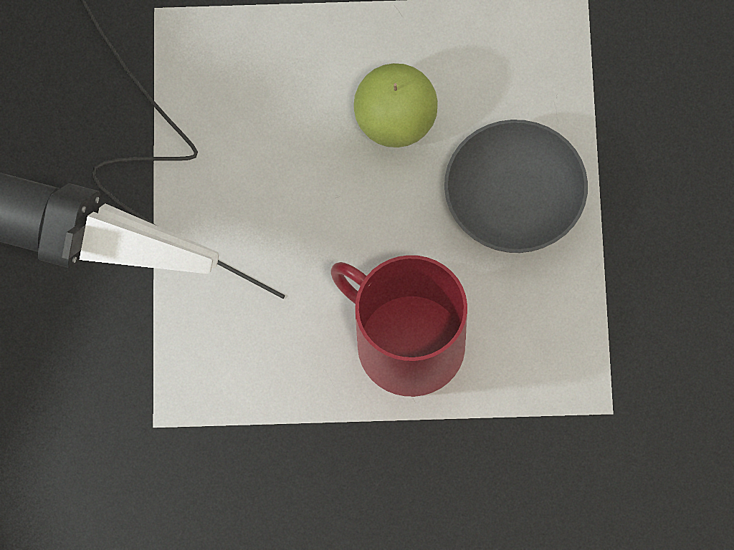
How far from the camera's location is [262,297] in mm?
2213

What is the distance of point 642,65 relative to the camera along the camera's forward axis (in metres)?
2.282

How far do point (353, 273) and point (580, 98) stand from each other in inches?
11.21

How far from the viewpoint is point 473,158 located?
7.341ft

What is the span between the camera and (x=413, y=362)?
2095mm

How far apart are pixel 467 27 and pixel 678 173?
0.227 m

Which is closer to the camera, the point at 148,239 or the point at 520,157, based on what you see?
the point at 148,239

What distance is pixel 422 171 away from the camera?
2.251m

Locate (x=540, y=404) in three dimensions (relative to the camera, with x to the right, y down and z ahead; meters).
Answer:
(0.144, 0.108, 2.176)

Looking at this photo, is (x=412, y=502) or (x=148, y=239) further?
(x=412, y=502)

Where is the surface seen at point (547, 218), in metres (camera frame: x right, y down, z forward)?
(0.153, -0.048, 2.229)

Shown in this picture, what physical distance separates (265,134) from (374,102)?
0.113 metres

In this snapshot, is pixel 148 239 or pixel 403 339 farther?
pixel 403 339

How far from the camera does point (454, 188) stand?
7.295 feet

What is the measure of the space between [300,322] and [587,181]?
0.269m

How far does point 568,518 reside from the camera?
2.143 metres

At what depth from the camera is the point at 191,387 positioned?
2187 mm
